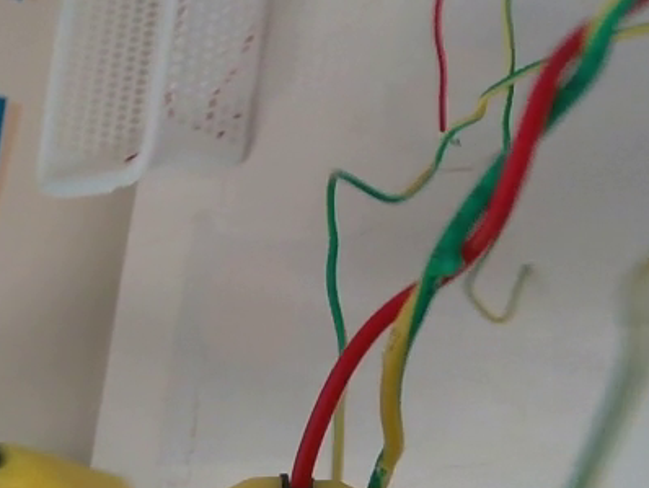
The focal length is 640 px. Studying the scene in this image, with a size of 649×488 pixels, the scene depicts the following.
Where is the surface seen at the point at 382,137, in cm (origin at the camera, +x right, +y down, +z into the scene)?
(3.6, -6.7, 41.6)

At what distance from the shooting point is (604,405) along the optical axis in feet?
0.925

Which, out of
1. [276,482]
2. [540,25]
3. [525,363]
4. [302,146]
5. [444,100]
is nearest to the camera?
[276,482]

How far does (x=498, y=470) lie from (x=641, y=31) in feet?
0.704

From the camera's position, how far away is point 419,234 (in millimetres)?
378

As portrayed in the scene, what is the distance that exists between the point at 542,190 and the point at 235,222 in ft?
0.896

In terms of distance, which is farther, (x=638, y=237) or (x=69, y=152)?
(x=69, y=152)

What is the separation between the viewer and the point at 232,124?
1.679 feet

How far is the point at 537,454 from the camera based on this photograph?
0.300 metres

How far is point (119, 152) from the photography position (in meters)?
0.662

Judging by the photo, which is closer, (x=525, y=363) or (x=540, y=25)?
(x=525, y=363)

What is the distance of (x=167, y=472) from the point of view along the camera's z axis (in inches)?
21.63

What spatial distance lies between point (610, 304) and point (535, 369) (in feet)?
0.154

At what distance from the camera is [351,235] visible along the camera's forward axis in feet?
1.383

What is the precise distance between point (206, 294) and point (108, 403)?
21.4cm

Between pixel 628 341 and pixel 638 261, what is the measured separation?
0.035m

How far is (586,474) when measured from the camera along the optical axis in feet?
0.924

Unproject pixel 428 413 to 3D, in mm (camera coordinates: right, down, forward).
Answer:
(57, 94, 351)

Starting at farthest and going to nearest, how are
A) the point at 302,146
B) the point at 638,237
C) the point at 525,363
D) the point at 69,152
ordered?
1. the point at 69,152
2. the point at 302,146
3. the point at 525,363
4. the point at 638,237

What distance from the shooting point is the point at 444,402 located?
34.4 cm

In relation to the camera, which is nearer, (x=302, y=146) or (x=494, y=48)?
(x=494, y=48)

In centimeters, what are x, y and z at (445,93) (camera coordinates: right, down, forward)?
(7.0, -8.7, 38.2)

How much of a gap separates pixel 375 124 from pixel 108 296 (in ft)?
1.529
